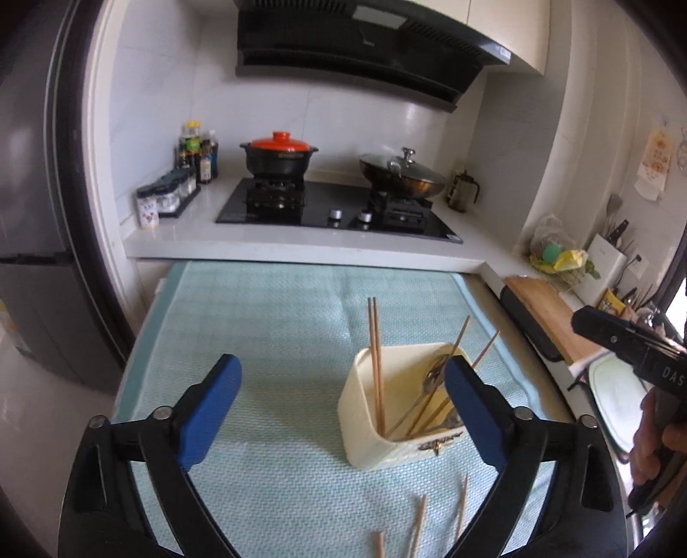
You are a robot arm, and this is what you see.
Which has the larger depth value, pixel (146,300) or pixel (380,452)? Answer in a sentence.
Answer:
Measured from the camera, the farther of pixel (146,300) and pixel (380,452) is pixel (146,300).
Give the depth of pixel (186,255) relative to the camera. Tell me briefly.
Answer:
The image puts pixel (186,255) at a depth of 57 cm.
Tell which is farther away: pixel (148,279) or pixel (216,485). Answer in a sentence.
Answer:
Ranking pixel (148,279) and pixel (216,485) by depth, the farther comes out as pixel (148,279).
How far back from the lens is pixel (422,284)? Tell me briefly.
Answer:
The image puts pixel (422,284) at a depth of 67 cm.
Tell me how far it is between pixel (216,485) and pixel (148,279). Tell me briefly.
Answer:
The distance separating pixel (216,485) and pixel (148,279) is roughly 59 cm.
